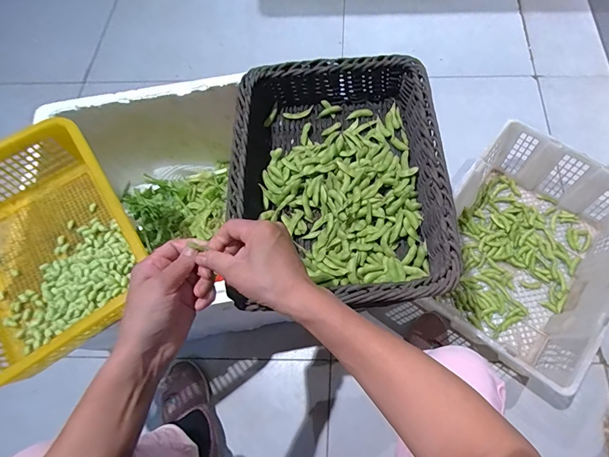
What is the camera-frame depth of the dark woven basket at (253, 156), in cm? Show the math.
Edges: (352, 57), (354, 309)
Physical size across the line of sight: about 37.7 cm
Apparent size = sqrt((354 - 352)^2 + (309 - 57)^2) = 252 px
Focal length: about 360 px
Depth = focal length * physical size / apparent size = 360 * 37.7 / 252 = 53.9 cm
